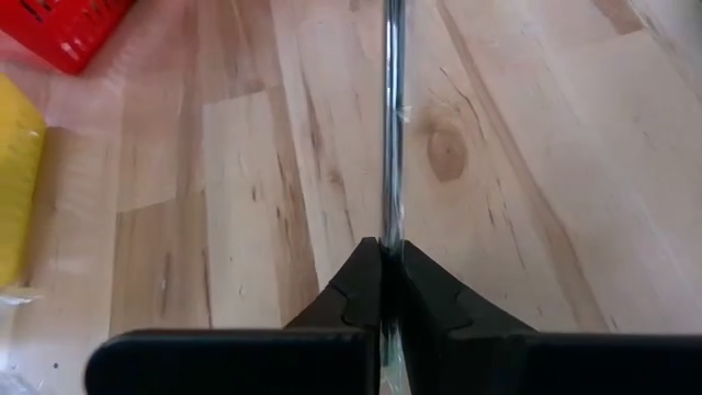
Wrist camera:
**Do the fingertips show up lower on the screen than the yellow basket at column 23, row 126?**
yes

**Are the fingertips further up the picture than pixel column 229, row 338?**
yes

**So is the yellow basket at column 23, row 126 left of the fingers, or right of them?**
left

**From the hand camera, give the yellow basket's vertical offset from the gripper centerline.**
up: 31 millimetres

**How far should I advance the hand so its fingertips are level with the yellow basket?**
approximately 72 millimetres

